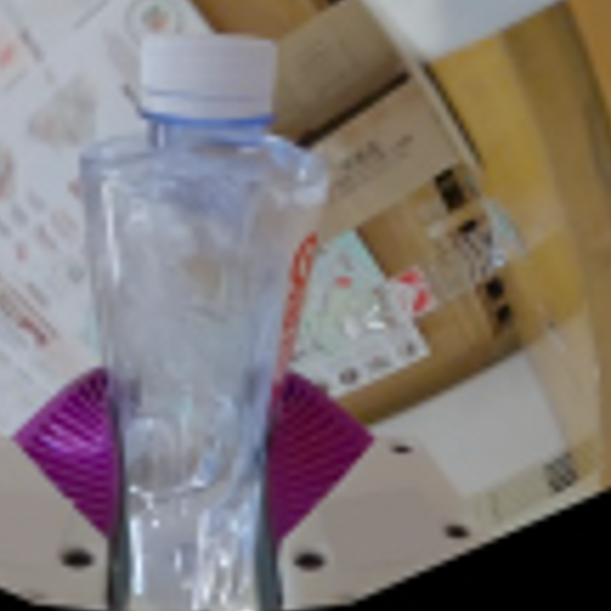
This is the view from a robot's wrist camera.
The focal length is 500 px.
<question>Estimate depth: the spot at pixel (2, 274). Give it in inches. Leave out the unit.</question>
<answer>33.7</answer>
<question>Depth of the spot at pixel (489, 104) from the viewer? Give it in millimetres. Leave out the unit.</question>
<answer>287</answer>
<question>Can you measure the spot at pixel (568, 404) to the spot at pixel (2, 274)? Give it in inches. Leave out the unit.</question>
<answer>39.6</answer>
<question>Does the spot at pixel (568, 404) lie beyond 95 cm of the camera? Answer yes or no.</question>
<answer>no</answer>
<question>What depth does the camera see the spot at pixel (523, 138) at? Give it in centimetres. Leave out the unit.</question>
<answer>25.7</answer>
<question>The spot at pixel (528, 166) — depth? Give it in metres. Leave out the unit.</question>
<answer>0.280</answer>
